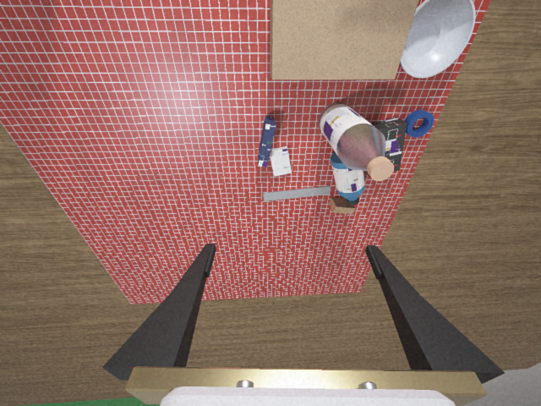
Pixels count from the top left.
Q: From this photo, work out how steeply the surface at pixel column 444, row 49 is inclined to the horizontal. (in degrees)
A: 45°.
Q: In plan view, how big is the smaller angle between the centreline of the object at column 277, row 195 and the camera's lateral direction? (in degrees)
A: 5°.
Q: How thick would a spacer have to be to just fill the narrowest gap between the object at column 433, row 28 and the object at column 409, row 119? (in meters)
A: 0.07 metres.
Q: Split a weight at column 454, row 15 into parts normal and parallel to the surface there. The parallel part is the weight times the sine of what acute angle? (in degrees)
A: 46°.
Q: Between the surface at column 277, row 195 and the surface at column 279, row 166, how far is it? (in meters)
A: 0.09 metres.
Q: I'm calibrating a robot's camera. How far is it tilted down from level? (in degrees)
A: 53°.
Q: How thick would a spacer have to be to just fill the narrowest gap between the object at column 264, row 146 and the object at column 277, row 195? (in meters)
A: 0.10 metres.
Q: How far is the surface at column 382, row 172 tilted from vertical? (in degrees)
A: 90°.
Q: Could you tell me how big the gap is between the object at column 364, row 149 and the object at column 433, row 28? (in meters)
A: 0.10 metres.
